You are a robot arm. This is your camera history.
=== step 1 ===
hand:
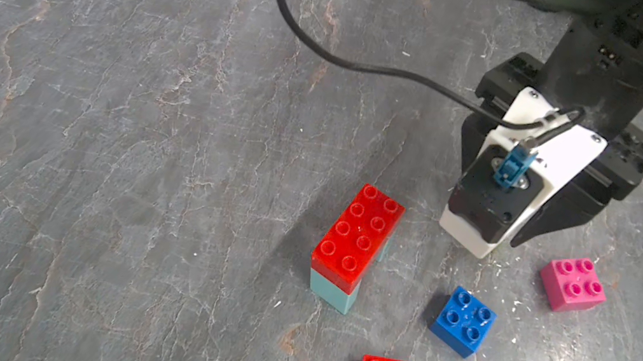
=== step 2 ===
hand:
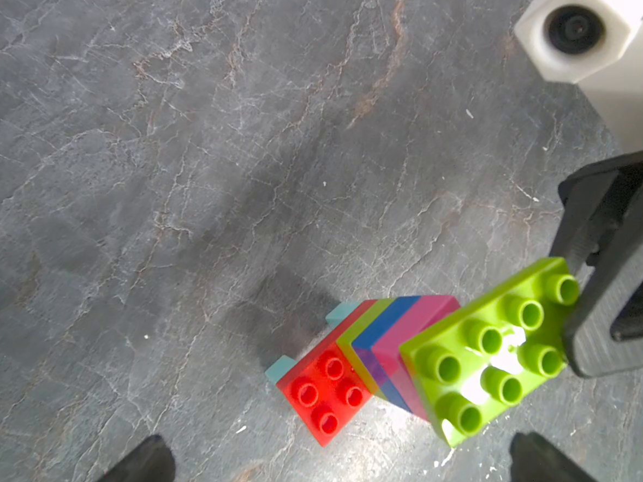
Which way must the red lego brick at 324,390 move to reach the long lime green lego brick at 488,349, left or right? Right
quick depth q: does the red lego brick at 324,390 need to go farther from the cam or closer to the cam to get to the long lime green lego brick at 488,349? Closer
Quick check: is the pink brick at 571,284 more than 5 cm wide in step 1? Nope
